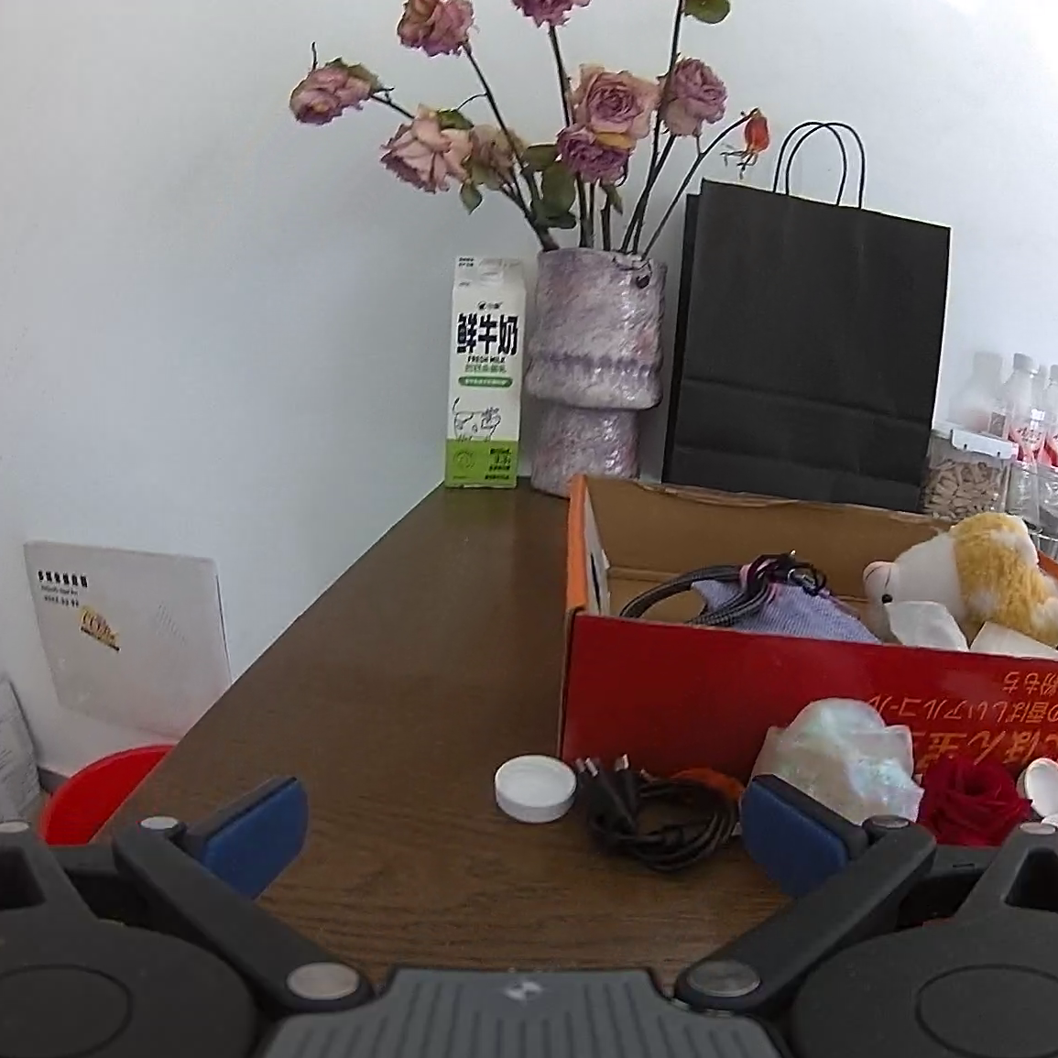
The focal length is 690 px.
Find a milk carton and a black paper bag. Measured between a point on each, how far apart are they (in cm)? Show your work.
Milk carton: at (487, 324), depth ≈ 61.7 cm
Black paper bag: at (808, 341), depth ≈ 56.5 cm
Difference across the image ≈ 30.1 cm
Depth difference = 61.7 - 56.5 = 5.2 cm
Straight-line distance = √(difference across the image² + depth difference²) = √(30.1² + 5.2²) = 30.5 cm
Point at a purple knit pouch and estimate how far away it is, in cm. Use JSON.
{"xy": [793, 614], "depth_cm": 34.0}
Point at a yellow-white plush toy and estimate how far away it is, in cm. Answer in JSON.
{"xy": [981, 568], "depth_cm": 32.6}
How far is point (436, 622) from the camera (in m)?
0.39
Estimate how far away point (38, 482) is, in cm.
87.4
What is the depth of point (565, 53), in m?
0.56
